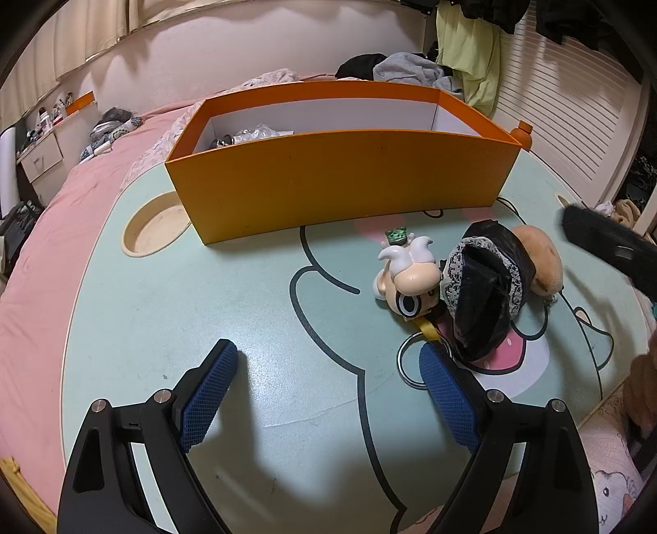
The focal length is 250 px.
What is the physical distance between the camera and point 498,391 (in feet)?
0.21

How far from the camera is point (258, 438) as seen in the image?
3.64 inches

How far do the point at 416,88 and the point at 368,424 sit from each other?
0.29m

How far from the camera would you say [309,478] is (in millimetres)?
82

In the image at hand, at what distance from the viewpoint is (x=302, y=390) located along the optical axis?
10.7cm

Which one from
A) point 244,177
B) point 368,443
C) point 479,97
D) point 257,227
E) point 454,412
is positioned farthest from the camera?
point 479,97

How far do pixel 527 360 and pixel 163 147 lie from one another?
2.959 feet

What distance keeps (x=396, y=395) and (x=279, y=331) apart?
0.214ft

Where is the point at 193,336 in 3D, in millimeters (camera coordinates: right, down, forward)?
(-72, 32, 120)

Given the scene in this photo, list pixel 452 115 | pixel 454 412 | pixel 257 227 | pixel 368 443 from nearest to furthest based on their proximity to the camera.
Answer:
pixel 454 412 → pixel 368 443 → pixel 257 227 → pixel 452 115

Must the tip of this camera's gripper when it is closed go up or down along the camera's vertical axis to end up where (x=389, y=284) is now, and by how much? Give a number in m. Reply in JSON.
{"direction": "up", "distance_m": 0.031}

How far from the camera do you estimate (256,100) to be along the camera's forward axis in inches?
7.28

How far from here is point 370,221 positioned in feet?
0.56

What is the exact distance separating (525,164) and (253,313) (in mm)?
393

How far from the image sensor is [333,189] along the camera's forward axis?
0.477 ft

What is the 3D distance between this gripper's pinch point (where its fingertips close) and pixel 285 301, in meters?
0.03

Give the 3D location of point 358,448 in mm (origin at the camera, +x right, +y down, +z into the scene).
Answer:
(14, 75, 91)

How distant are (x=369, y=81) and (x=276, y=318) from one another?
0.23 m

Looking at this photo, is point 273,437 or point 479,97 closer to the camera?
point 273,437

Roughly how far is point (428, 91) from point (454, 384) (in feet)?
0.90

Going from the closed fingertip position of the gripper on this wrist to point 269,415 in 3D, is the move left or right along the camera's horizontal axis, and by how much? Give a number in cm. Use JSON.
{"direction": "left", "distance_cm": 2.6}

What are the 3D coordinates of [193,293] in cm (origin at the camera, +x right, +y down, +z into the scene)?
(-8.0, 1.0, 13.5)

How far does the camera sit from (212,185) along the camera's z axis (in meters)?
0.12

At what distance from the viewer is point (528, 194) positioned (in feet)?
0.69

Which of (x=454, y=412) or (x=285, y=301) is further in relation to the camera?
(x=285, y=301)

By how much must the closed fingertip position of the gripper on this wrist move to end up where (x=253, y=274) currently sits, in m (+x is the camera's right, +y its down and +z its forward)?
(-0.043, -0.036, 0.013)

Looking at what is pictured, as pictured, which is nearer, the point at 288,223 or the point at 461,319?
the point at 461,319
